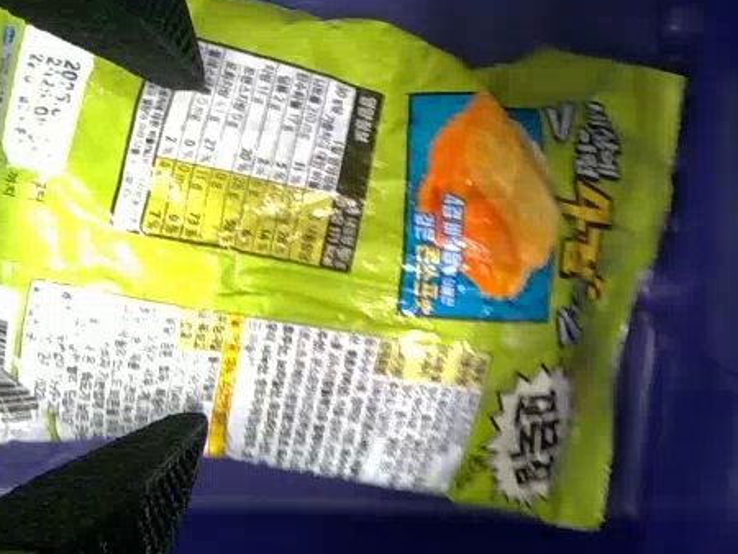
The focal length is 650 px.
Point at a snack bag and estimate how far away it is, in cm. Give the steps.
Position in the image: (340, 333)
Opposite edges: (270, 465), (309, 15)
Span in the image = √((309 - 270)² + (465 - 15)²) = 452 px
Physical span ≈ 13.8 cm
Depth = focal length · physical span / span in the image = 650 · 13.8 / 452 = 19.8 cm
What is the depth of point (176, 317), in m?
0.18
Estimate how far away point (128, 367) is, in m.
0.18
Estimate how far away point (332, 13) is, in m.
0.23
